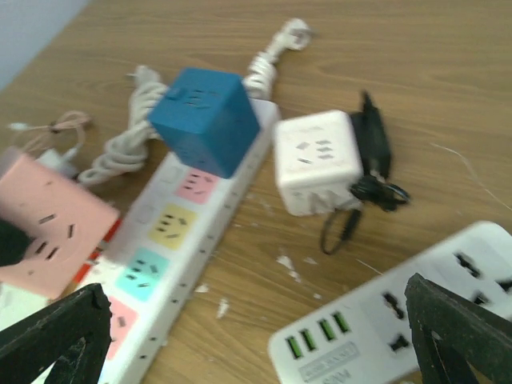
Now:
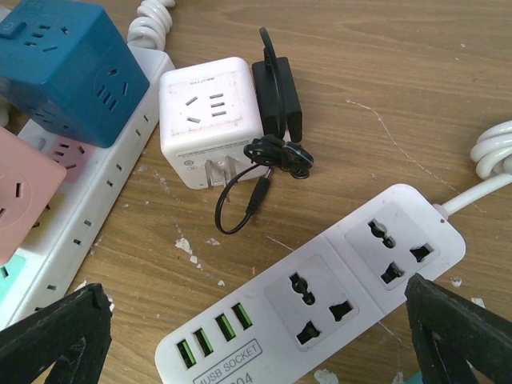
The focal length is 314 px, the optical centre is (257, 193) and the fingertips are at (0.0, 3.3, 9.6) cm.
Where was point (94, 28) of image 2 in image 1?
[234, 92]
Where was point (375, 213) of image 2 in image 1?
[461, 246]
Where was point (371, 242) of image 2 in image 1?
[458, 271]
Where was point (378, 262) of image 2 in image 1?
[465, 289]
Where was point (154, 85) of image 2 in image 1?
[266, 129]
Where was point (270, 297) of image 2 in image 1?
[365, 309]
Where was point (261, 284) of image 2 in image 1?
[357, 298]
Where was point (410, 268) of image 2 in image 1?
[495, 296]
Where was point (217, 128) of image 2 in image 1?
[323, 168]
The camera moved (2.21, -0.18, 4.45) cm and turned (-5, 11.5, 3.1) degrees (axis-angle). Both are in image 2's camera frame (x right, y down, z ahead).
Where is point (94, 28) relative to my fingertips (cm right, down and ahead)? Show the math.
Match in image 1: (234, 92)
Lens distortion: small
With the camera's turn undone = (234, 92) rotated by (5, -11.5, -3.1) degrees = (160, 59)
Disparity in x = 160 - 94 = 66 px
Pixels from centre = 160 - 257 = -97 px
Depth = (focal length * move right - pixels from centre * move ahead) / disparity = (314 * 2.21 - (-97) * 4.45) / 66 = (693.94 - (-431.65)) / 66 = 1125.59 / 66 = 17.1 cm
Right of the camera: about -9.0 cm
Down from the camera: about -9.1 cm
Offset = (right, down, depth) - fingertips = (-9.0, -9.1, 17.1) - (0.0, 3.3, 9.6) = (-9.0, -12.4, 7.5) cm
Between the fingers? no
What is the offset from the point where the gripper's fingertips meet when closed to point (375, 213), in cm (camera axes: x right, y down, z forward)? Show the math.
Match in image 1: (461, 246)
Lens distortion: small
With the camera's turn undone = (461, 246) rotated by (5, -11.5, -3.1) degrees = (381, 206)
Disparity in y = 206 - 213 = -7 px, too small to triangulate
Depth by eye: about 16.4 cm
Right of the camera = (x - centre x) * depth / focal length = (375 - 257) * 16.4 / 314 = 6.2 cm
Down from the camera = (y - centre y) * depth / focal length = (213 - 193) * 16.4 / 314 = 1.0 cm
Offset = (right, down, depth) - fingertips = (6.2, 1.0, 16.4) - (0.0, 3.3, 9.6) = (6.2, -2.3, 6.8) cm
Between the fingers? no
